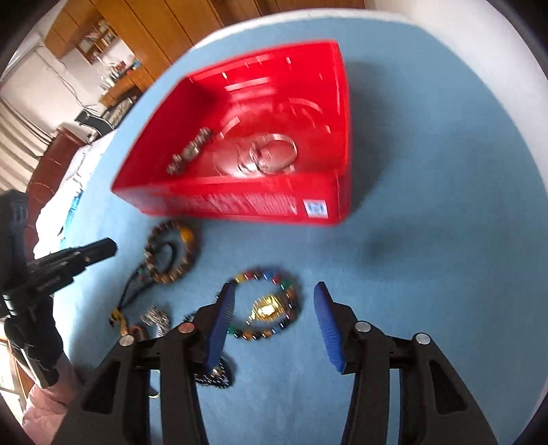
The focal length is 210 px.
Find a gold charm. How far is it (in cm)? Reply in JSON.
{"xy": [269, 308], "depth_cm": 14.9}
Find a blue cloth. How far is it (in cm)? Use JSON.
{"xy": [440, 249], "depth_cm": 12.9}
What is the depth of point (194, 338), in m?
0.070
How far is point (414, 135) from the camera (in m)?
0.170
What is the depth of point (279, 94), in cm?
24.9
